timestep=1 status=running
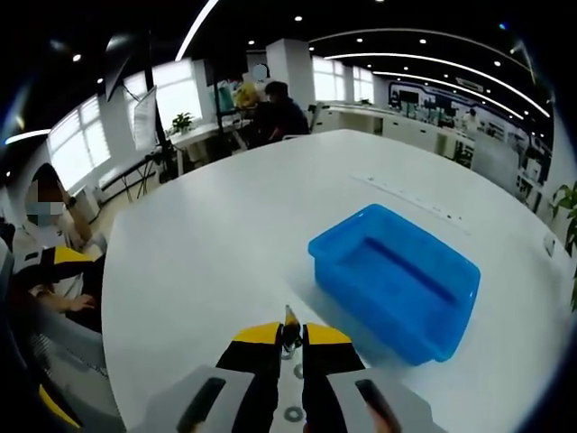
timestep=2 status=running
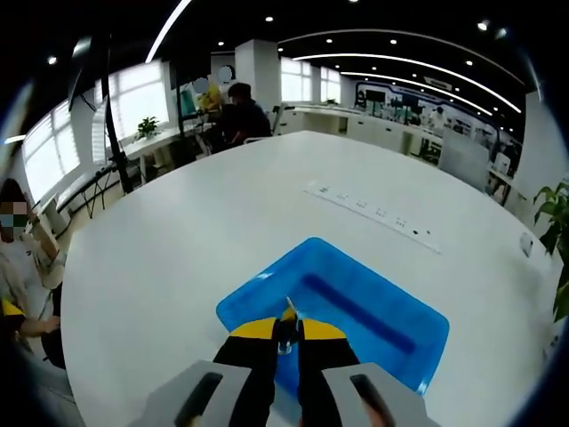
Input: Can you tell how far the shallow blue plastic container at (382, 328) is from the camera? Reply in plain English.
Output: Seen from the camera, the shallow blue plastic container at (382, 328) lies at a depth of 15.1 cm.
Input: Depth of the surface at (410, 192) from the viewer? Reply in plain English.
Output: The distance between the camera and the surface at (410, 192) comes out to 38.6 cm.
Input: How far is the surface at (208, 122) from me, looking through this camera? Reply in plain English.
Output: The surface at (208, 122) appears at a camera distance of 191.4 cm.
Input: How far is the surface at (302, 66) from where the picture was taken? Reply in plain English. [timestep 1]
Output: Measured from the camera, the surface at (302, 66) is 293.8 cm away.
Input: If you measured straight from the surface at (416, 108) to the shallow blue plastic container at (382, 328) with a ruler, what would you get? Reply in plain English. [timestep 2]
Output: As the crow flies, the surface at (416, 108) to the shallow blue plastic container at (382, 328) is 530.7 cm.
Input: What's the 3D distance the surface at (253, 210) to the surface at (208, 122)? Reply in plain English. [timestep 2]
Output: As the crow flies, the surface at (253, 210) to the surface at (208, 122) is 223.1 cm.
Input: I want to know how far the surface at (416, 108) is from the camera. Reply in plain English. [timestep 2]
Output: The surface at (416, 108) lies at roughly 313.6 cm from the camera.
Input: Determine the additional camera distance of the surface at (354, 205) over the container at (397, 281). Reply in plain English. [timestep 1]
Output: The depth gap between the container at (397, 281) and the farther surface at (354, 205) is 13.3 cm.
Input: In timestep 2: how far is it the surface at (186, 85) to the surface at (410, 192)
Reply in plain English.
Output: The distance from the surface at (186, 85) to the surface at (410, 192) is 180.0 cm.
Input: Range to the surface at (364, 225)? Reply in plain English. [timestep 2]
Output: The distance from the camera to the surface at (364, 225) is 28.8 cm.
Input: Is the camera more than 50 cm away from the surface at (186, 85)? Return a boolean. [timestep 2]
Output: True
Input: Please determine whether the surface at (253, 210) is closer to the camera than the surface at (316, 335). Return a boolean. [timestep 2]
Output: False
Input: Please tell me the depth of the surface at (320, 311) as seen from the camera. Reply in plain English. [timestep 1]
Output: The surface at (320, 311) is at a depth of 18.1 cm.
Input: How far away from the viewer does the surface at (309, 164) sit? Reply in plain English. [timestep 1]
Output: As far as I can tell, the surface at (309, 164) is 50.5 cm from the camera.
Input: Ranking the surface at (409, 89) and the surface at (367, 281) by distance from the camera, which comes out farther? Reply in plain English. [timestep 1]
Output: Of the surface at (409, 89) and the surface at (367, 281), the more distant from the viewpoint is the surface at (409, 89).
